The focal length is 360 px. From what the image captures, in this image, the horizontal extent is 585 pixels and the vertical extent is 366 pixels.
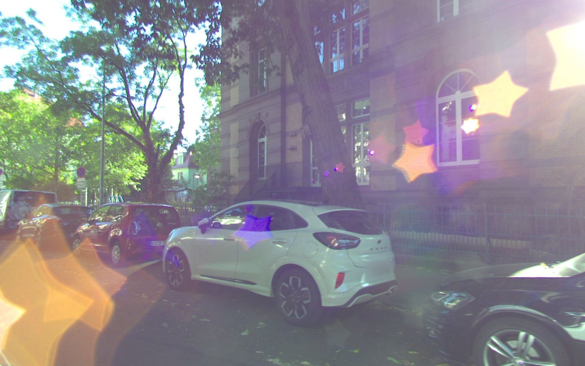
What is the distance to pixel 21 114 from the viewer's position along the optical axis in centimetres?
3106

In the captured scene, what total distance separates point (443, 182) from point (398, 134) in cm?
225

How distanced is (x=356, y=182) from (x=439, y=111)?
4772 millimetres

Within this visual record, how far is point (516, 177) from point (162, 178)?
16132 millimetres

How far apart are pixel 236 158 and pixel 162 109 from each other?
512cm

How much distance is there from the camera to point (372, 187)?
13.7 metres

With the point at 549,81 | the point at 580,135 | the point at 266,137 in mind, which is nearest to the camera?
the point at 580,135

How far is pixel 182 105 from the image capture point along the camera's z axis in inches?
761

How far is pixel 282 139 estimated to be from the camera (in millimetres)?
17870

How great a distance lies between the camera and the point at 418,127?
473 inches

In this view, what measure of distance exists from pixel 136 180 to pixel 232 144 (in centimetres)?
3271

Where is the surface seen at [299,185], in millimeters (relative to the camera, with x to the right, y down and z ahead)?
(317, 108, 17037)

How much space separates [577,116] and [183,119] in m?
16.7

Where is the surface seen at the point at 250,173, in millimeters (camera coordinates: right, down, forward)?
(-2342, -525, 20017)

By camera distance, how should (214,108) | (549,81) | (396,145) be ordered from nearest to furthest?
1. (549,81)
2. (396,145)
3. (214,108)

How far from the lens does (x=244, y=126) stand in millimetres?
20455

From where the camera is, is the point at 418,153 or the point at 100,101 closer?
the point at 418,153

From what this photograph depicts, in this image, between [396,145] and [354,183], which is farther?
[396,145]

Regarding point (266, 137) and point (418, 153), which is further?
point (266, 137)

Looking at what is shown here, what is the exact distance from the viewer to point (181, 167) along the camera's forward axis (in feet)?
226

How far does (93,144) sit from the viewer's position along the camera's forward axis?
75.1ft

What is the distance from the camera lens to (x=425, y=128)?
11.8 m

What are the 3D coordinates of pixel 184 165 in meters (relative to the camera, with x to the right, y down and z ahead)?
(-20.60, -3.28, 68.76)
